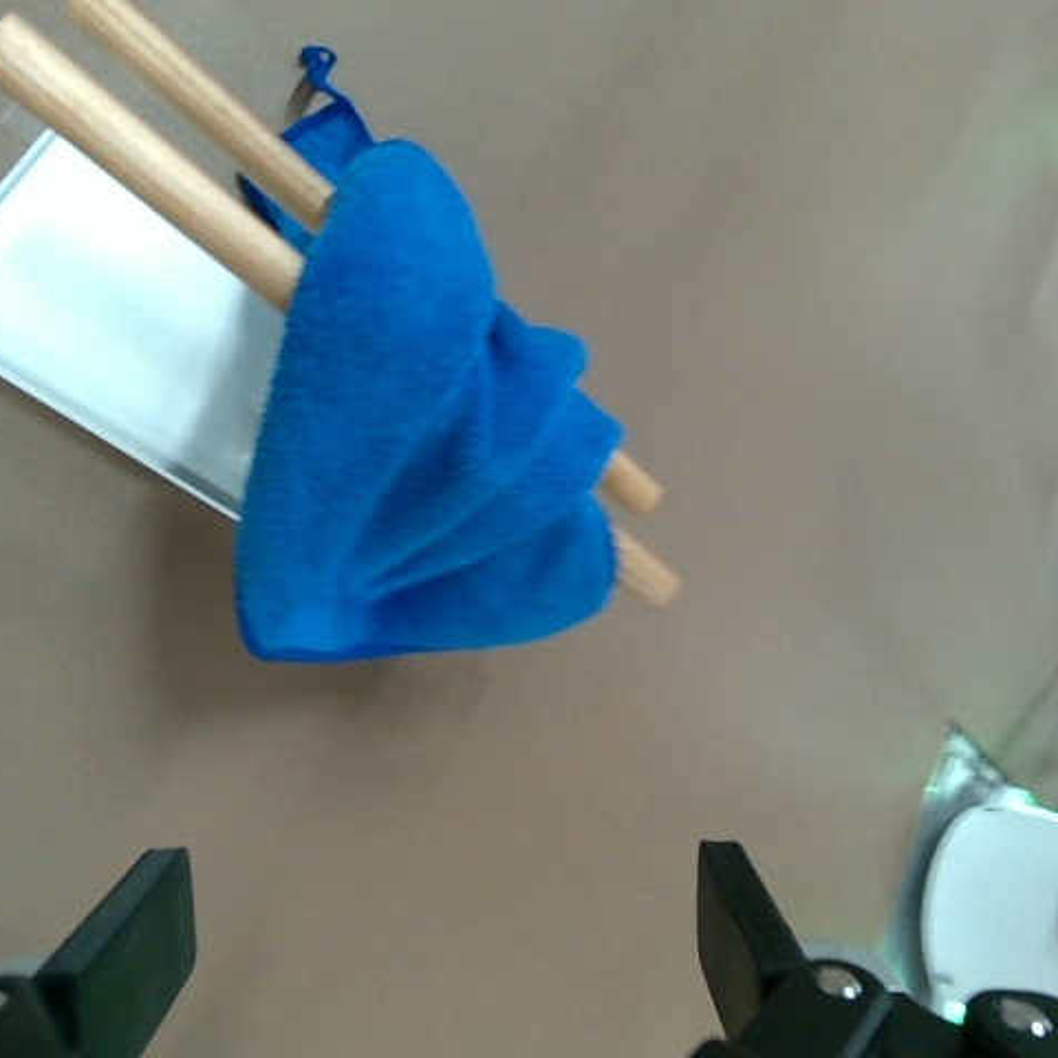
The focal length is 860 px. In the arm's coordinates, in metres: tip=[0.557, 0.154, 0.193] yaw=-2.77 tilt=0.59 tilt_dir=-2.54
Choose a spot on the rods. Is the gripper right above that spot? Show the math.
Rods: at (124, 135)
Where the gripper would land: (203, 721)
Error right in the image ≈ -0.048 m
Error up in the image ≈ 0.158 m
Image right, in the arm's axes = (cos(yaw), sin(yaw)) = (cos(-2.77), sin(-2.77)) = (-0.932, -0.363)
Image up, in the arm's axes = (-sin(yaw), cos(yaw)) = (0.363, -0.932)
Move = error right * image right + error up * image up = -0.048 * (-0.932, -0.363) + 0.158 * (0.363, -0.932) = (0.102, -0.130) m
Target = tip + move = (0.557, 0.154) + (0.102, -0.130) = (0.659, 0.024) m
Distance to move = sqrt(0.102^2 + (-0.130)^2) = 0.165 m
Lined up (within 0.02 m)? 0.165 >= 0.02, so no
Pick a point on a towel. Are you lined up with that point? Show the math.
Towel: at (417, 463)
Where the gripper would land: (203, 721)
Error right in the image ≈ 0.029 m
Error up in the image ≈ 0.086 m
Image right, in the arm's axes = (cos(yaw), sin(yaw)) = (cos(-2.77), sin(-2.77)) = (-0.932, -0.363)
Image up, in the arm's axes = (-sin(yaw), cos(yaw)) = (0.363, -0.932)
Move = error right * image right + error up * image up = 0.029 * (-0.932, -0.363) + 0.086 * (0.363, -0.932) = (0.004, -0.091) m
Target = tip + move = (0.557, 0.154) + (0.004, -0.091) = (0.561, 0.063) m
Distance to move = sqrt(0.004^2 + (-0.091)^2) = 0.091 m
Lined up (within 0.02 m)? 0.091 >= 0.02, so no
